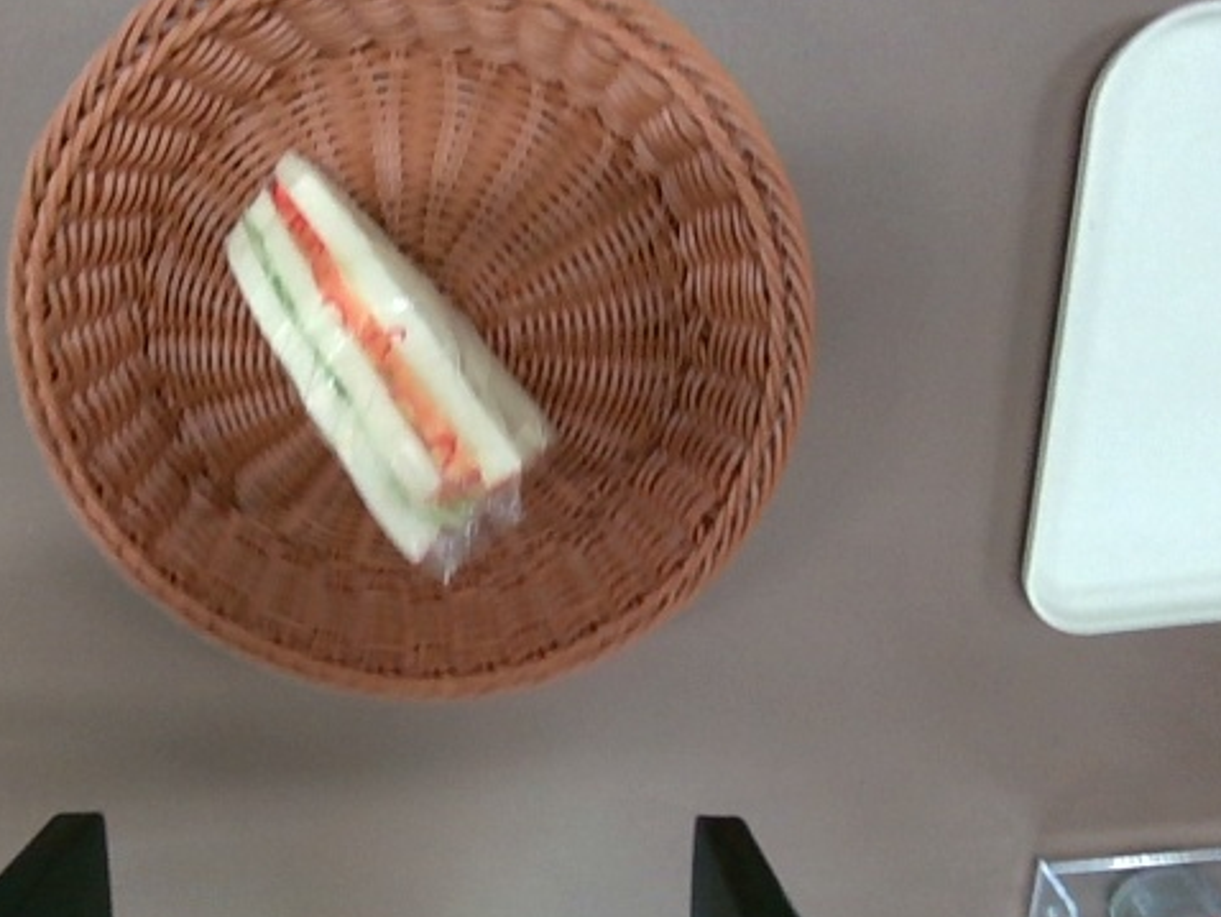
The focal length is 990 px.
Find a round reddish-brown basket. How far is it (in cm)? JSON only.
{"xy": [680, 164], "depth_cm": 35.1}
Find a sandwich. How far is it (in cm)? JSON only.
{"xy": [386, 361], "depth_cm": 31.8}
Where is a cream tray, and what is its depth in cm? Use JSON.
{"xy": [1176, 320], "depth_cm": 40.8}
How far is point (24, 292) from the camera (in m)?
0.351
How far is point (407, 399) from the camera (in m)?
0.312
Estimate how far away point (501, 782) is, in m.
0.519
